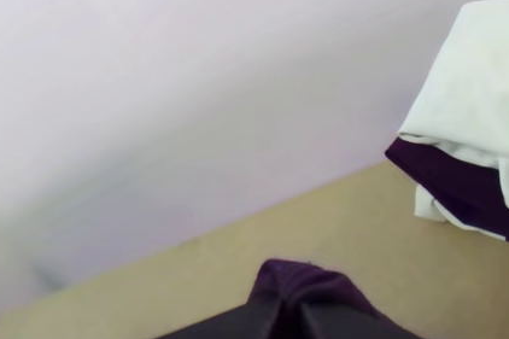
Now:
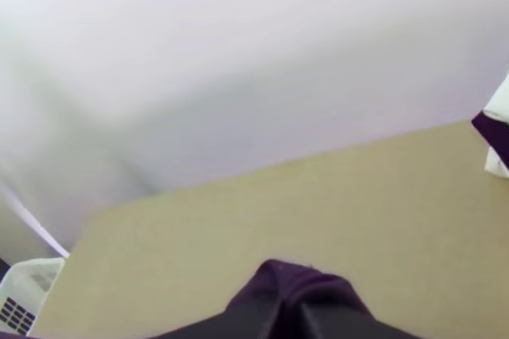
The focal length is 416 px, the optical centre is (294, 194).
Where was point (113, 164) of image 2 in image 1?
[13, 259]
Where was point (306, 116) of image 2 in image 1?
[202, 184]
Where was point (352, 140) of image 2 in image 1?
[259, 206]
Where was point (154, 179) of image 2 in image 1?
[57, 273]
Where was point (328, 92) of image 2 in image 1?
[222, 152]
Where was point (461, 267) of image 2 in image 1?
out of view
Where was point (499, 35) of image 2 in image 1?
[414, 52]
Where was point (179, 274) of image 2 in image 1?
out of view
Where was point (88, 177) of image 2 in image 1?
out of view
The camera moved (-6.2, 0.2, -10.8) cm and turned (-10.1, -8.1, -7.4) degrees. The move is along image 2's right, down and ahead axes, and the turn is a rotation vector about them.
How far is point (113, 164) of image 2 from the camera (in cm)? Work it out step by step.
Match in image 1: (13, 259)
Lens distortion: too large to triangulate
Depth by eye ~ 91.8 cm
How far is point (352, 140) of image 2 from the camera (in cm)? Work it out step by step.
Match in image 1: (259, 206)
Lens distortion: small
Without the rotation = (259, 206) rotated by (10.1, 8.1, 7.4) degrees = (321, 132)
Parallax in x = 321 - 352 = -31 px
Pixels from centre = 321 - 294 = 27 px
Depth = (focal length * move right - pixels from centre * move ahead) / parallax = (416 * (-6.2) - 27 * (-10.8)) / (-31) = (-2579.2 - (-291.6)) / (-31) = -2287.6 / (-31) = 73.8 cm
